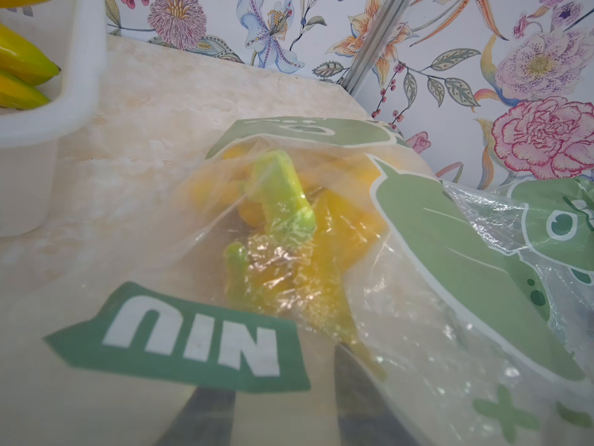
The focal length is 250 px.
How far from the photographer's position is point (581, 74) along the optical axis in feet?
1.382

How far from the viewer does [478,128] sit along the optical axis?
20.92 inches

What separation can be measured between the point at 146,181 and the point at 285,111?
0.273m

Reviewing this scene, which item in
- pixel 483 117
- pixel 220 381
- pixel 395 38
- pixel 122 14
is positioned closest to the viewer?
pixel 220 381

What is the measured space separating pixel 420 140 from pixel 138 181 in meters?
0.616

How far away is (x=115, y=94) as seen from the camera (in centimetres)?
26.5

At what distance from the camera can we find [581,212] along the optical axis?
1.253 ft

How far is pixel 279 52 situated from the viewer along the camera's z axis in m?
0.534

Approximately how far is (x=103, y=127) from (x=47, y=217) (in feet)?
0.351

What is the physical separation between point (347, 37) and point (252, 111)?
397mm

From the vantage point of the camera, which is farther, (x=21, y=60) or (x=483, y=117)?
(x=483, y=117)

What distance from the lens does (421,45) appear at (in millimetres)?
579

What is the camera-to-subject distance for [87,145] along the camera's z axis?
213 mm

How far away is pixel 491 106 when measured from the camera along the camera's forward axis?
0.510 m

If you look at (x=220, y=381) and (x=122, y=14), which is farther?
(x=122, y=14)

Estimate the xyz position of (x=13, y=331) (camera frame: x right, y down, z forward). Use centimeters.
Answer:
(-15.1, 5.4, 12.8)

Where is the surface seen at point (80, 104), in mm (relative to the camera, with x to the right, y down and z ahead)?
(-93, -48, 103)

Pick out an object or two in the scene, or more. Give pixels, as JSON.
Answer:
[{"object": "banana", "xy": [342, 232]}]
